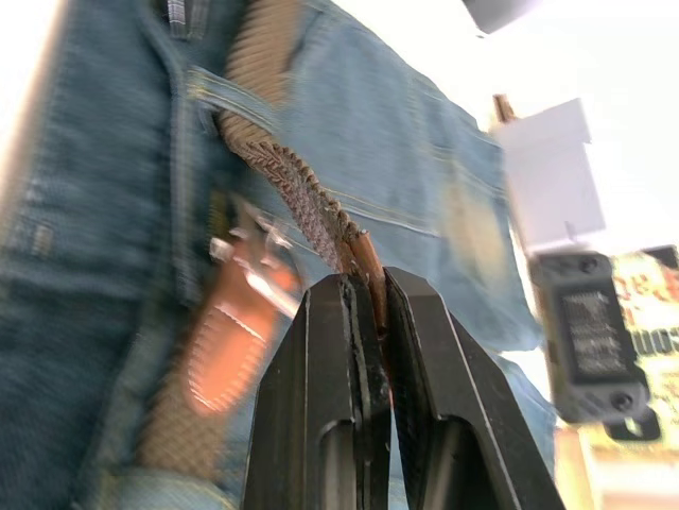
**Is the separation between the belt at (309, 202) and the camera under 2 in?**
no

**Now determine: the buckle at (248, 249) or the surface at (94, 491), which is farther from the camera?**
buckle at (248, 249)

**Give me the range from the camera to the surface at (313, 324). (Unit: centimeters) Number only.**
7.0

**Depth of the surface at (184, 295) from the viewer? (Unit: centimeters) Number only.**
12.9

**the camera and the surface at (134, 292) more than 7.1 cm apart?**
yes

